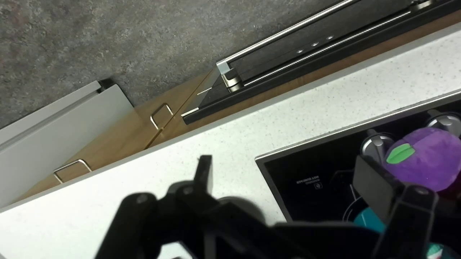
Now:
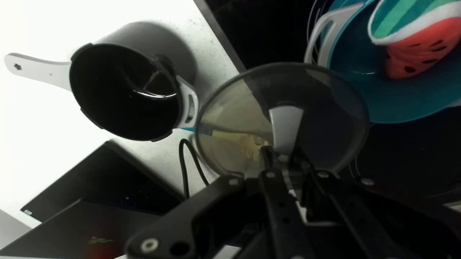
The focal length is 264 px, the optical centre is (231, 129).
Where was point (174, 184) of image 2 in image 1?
out of view
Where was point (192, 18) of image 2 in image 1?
[267, 198]
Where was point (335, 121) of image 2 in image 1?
out of view
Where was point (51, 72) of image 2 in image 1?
hidden
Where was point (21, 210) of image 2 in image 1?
out of view
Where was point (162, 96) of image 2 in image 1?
hidden
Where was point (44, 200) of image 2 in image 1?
out of view
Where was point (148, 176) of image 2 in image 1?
out of view
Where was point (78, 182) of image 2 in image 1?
out of view
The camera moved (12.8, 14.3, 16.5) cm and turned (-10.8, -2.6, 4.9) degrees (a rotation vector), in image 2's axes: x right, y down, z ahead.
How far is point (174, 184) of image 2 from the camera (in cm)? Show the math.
Same point in image 1: out of view, so can't triangulate
Depth ≈ 47.1 cm
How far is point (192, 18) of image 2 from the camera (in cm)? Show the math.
Same point in image 1: (267, 198)
Lens distortion: small
Corrected for the turn = (267, 198) rotated by (10.8, 2.6, -4.9) degrees = (282, 143)
Parallax in y = 143 - 18 = 125 px
Pixels from centre = 143 - 129 = 14 px
Depth = (focal length · move down - pixels from centre · move ahead) / parallax = (264 · 14.3 - 14 · 16.5) / 125 = (3775.2 - 231) / 125 = 3544.2 / 125 = 28.4 cm
